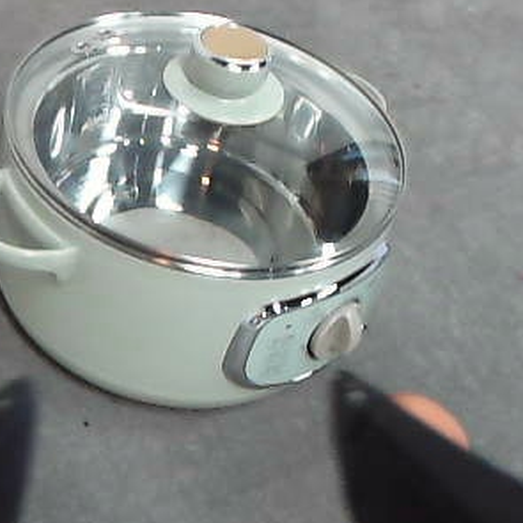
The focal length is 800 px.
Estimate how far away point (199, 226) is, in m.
0.605
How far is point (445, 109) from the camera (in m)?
0.807
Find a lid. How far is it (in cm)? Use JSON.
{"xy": [224, 179], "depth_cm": 59.5}
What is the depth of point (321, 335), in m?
0.437
